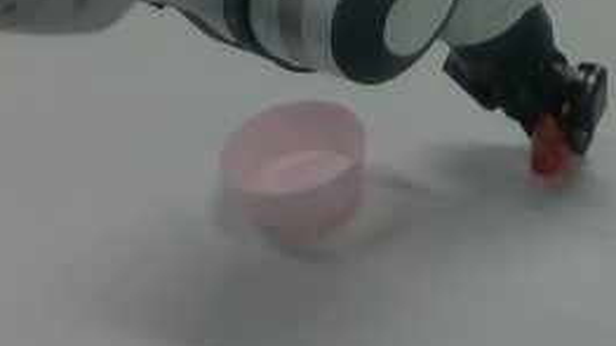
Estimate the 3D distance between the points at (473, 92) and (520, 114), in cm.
4.1
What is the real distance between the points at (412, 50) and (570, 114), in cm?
23.7
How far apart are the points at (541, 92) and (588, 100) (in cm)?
4.1
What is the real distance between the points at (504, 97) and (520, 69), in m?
0.072
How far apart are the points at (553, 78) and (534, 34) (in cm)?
4.5
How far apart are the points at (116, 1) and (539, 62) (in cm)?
39.4
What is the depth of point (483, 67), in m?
1.018
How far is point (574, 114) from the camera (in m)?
1.085
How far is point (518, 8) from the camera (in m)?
0.977
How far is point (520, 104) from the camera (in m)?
1.122
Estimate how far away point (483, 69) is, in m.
1.020
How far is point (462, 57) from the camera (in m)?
1.022
